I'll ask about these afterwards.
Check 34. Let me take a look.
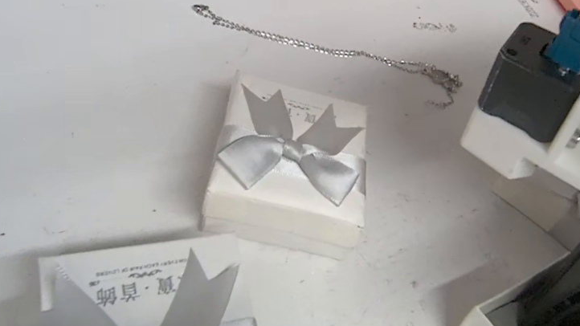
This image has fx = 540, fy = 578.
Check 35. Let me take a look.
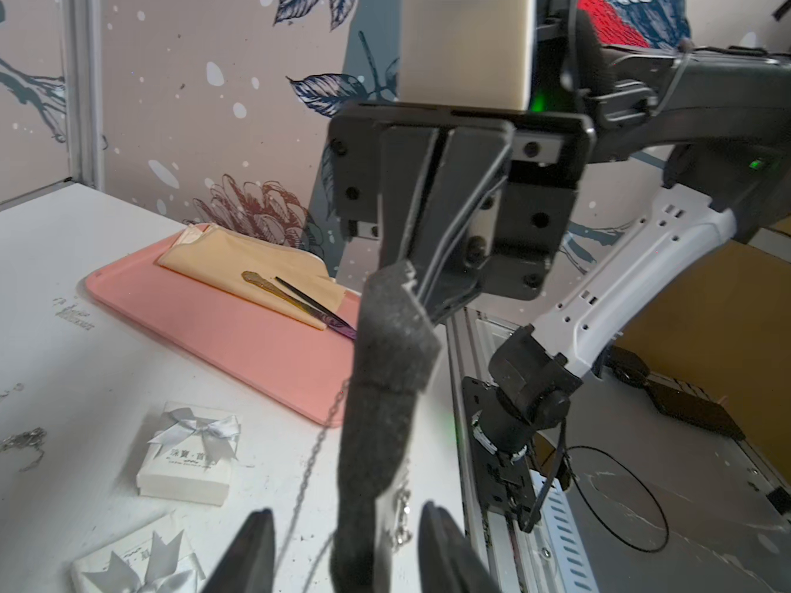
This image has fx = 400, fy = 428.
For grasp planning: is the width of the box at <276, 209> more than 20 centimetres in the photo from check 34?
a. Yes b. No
b

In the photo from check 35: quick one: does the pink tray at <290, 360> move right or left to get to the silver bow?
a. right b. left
b

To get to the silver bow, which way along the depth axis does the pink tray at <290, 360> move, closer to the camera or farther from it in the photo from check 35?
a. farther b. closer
b

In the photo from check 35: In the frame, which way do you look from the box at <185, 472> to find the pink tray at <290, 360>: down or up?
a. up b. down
a

